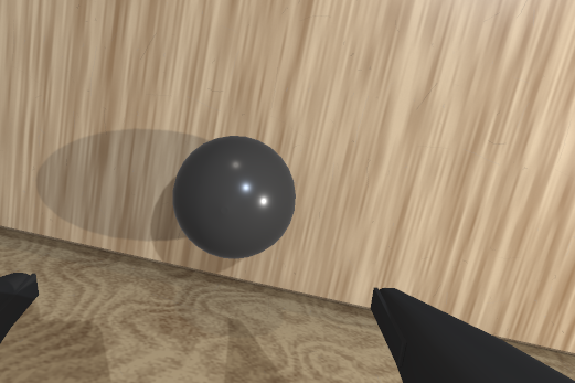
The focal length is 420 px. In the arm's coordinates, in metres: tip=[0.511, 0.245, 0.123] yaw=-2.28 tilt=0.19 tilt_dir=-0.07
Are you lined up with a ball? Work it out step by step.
Ball: pixel (234, 197)
Spot straight below the gripper: (235, 232)
Gap right in the image: about -0.001 m
Gap up in the image: about 0.016 m
Image right, in the arm's axes = (cos(yaw), sin(yaw)) = (cos(-2.28), sin(-2.28)) = (-0.651, -0.759)
Image up, in the arm's axes = (-sin(yaw), cos(yaw)) = (0.759, -0.651)
Move = gap right * image right + gap up * image up = -0.001 * (-0.651, -0.759) + 0.016 * (0.759, -0.651) = (0.013, -0.010) m
Target = tip + move = (0.511, 0.245) + (0.013, -0.010) = (0.524, 0.235) m
Length of the move = sqrt(0.013^2 + (-0.010)^2) = 0.016 m
Lined up (within 0.02 m)? 0.016 < 0.02, so yes
